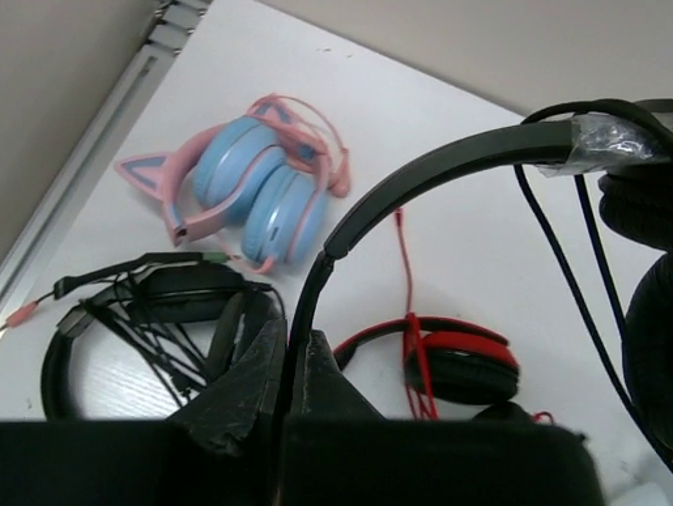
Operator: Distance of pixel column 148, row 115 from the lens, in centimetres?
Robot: Close to 49.2 centimetres.
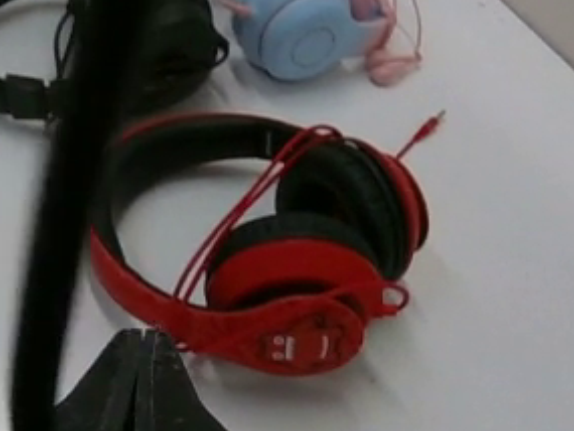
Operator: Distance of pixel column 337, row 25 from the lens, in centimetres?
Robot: Close to 55.6 centimetres.
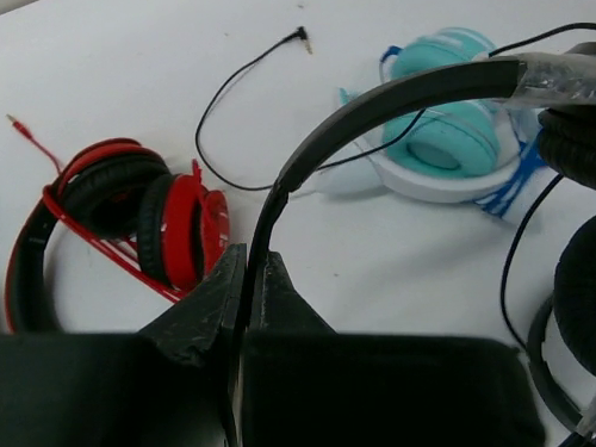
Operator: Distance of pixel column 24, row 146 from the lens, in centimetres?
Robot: Close to 43.9 centimetres.
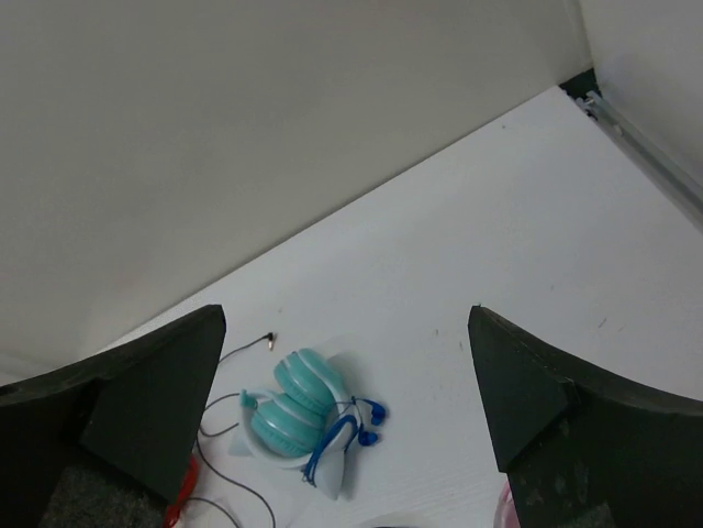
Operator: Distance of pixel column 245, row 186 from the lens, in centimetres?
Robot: Close to 67.7 centimetres.
